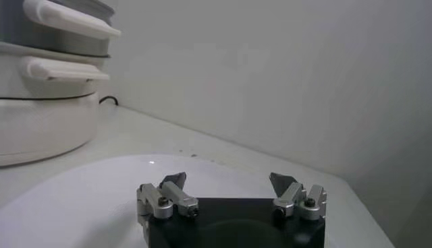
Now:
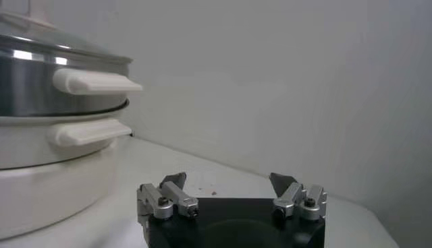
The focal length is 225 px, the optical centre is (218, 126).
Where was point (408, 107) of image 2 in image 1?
[384, 80]
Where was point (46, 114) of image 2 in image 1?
[18, 43]
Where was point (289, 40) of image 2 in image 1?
[275, 10]
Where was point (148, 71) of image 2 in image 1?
[134, 39]
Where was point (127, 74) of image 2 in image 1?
[107, 24]
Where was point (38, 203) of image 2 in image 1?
[10, 139]
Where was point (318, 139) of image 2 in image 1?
[299, 110]
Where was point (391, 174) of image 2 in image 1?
[365, 145]
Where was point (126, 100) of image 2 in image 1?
[107, 55]
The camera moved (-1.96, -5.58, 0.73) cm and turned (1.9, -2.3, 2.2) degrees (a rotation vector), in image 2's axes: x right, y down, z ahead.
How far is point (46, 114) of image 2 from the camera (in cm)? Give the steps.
Match in image 1: (18, 43)
Lens distortion: small
With the camera's turn undone = (18, 43) rotated by (-1.9, 2.3, -2.2) degrees = (33, 61)
Disparity in y = 61 - 114 = -53 px
Pixels from centre = 61 - 126 = -65 px
Depth = (focal length × move down - pixels from centre × move ahead) / disparity = (225 × (-5.58) - (-65) × 0.73) / (-53) = (-1255.5 - (-47.45)) / (-53) = -1208.05 / (-53) = 22.8 cm
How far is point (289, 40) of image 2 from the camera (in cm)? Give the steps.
Match in image 1: (275, 10)
Lens distortion: small
With the camera's turn undone = (275, 10) rotated by (-1.9, 2.3, -2.2) degrees = (279, 16)
Disparity in y = 16 - 40 = -24 px
Pixels from centre = 16 - 126 = -110 px
Depth = (focal length × move down - pixels from centre × move ahead) / disparity = (225 × (-5.58) - (-110) × 0.73) / (-24) = (-1255.5 - (-80.3)) / (-24) = -1175.2 / (-24) = 49.0 cm
